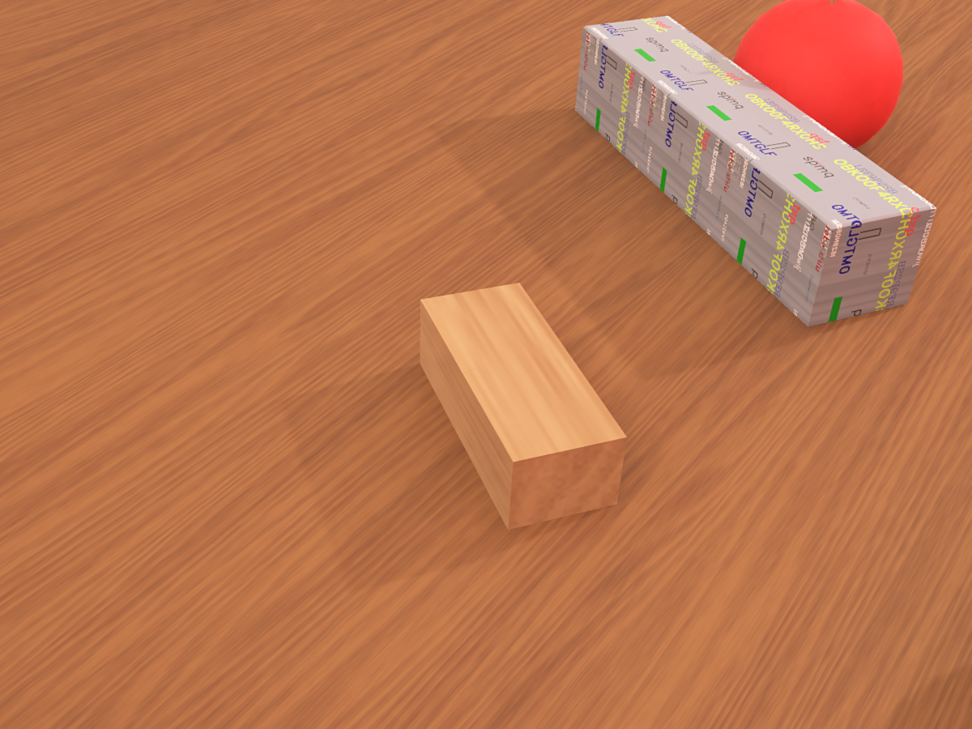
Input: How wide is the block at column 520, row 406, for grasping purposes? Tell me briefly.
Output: 4.1cm, roughly.
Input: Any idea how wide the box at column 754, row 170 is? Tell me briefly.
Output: The box at column 754, row 170: about 5.8cm.
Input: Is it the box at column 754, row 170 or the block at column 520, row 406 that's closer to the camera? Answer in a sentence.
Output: The block is closer.
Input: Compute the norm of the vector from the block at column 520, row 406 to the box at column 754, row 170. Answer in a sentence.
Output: My estimate is 14.7cm.
